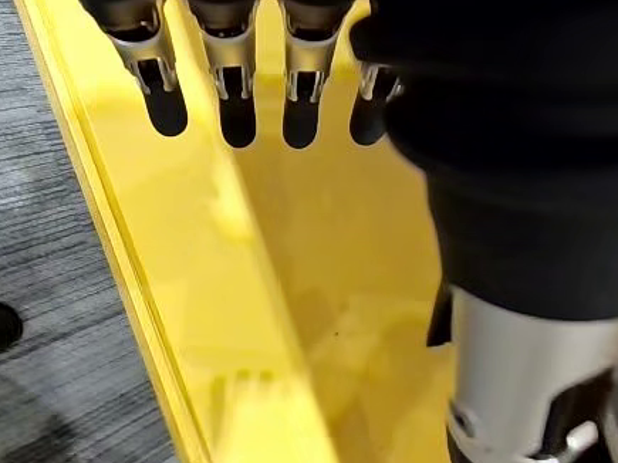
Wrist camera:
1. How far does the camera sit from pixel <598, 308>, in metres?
0.081 metres or so.
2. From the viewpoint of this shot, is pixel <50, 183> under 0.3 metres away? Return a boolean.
false
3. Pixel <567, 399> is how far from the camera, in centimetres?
Depth: 9.9 centimetres.
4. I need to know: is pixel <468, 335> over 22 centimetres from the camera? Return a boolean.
false
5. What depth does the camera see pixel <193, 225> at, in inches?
Roughly 16.0 inches from the viewpoint.
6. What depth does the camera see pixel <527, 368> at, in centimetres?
About 9.6 centimetres from the camera.
